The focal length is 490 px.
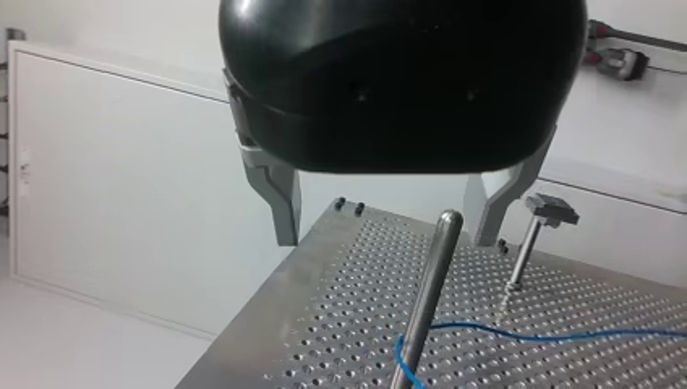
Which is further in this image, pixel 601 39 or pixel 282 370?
pixel 601 39

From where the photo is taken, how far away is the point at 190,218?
1.328 metres

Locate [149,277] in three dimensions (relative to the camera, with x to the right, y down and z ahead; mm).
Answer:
(-573, 196, 1420)

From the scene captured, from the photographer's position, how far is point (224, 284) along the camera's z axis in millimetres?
1384

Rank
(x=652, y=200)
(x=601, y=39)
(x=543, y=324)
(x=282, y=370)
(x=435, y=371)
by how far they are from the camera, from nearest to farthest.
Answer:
(x=282, y=370), (x=435, y=371), (x=543, y=324), (x=652, y=200), (x=601, y=39)

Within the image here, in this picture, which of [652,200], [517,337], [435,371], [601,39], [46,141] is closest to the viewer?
[435,371]

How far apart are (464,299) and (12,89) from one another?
1366mm

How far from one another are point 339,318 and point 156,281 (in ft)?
3.743

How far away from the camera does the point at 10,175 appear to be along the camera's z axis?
140.9cm

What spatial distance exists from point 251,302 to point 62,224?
1.246 metres

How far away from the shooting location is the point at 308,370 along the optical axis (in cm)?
35.4

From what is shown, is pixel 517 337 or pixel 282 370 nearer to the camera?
pixel 282 370

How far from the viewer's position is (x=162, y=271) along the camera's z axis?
1.405 meters

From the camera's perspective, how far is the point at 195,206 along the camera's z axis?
1.313 m

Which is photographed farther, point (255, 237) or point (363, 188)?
point (255, 237)

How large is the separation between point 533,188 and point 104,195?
1.120 metres

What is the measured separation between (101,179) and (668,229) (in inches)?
55.49

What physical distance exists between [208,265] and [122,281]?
0.285 m

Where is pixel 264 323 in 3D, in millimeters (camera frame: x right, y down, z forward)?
(-68, 91, 395)

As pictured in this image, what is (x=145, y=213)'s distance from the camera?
1.351 metres

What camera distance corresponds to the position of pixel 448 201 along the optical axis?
45.15 inches

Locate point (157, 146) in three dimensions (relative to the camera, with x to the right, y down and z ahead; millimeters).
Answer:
(-495, -163, 1280)

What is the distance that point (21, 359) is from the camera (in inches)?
47.75
